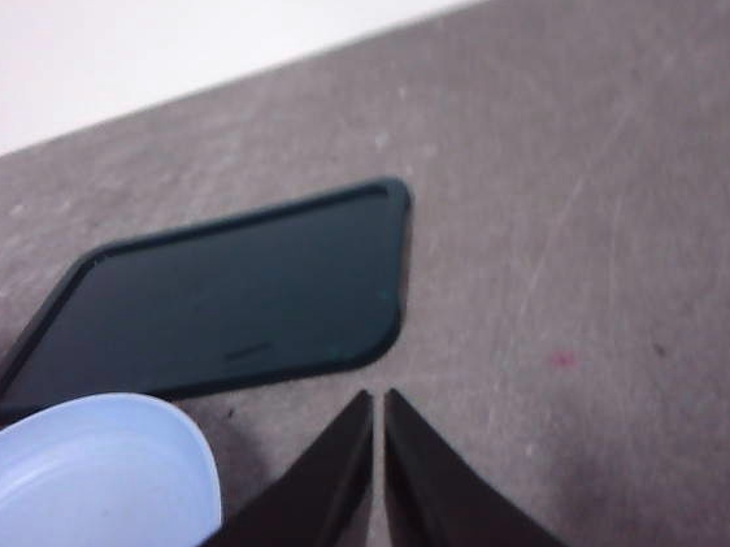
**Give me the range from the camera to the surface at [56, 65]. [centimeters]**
72.3

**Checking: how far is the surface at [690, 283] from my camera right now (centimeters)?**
25.4

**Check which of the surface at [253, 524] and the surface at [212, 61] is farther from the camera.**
surface at [212, 61]

